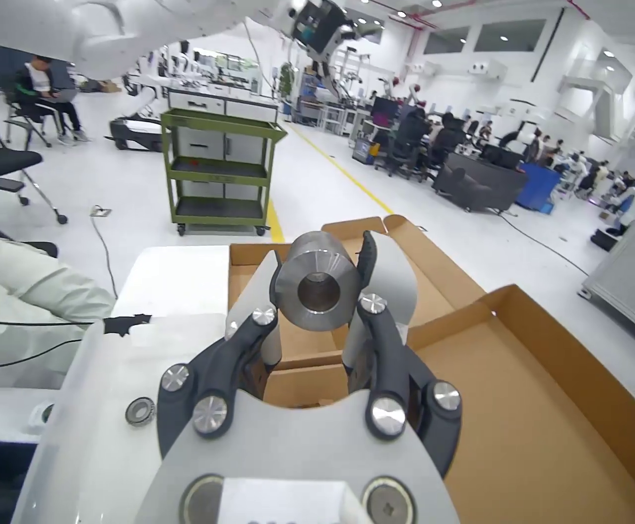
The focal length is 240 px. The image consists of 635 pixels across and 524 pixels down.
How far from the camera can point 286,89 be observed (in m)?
5.148

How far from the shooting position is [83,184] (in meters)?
1.969

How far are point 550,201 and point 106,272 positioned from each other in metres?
5.666

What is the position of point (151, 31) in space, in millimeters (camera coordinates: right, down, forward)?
(-270, -378, 377)

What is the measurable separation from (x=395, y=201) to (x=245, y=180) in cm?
201.8

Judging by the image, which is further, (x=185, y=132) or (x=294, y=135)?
(x=294, y=135)

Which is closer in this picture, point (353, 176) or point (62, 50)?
point (62, 50)

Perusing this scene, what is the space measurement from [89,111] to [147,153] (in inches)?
94.33

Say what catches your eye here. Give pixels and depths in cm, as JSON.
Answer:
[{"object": "green cart", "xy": [218, 179], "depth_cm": 151.9}, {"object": "hollow steel cylinder", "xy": [317, 290], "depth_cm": 11.1}]

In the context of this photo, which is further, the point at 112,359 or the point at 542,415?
the point at 112,359

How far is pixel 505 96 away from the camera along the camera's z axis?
4155 mm

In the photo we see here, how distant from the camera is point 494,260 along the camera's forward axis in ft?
7.071

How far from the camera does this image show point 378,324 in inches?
3.20

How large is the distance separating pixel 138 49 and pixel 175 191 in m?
1.675

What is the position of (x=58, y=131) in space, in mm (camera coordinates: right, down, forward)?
(-3020, -1451, 2647)

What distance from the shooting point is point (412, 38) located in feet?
17.684

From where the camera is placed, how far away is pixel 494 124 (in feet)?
9.991

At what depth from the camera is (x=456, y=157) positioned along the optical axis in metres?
3.155
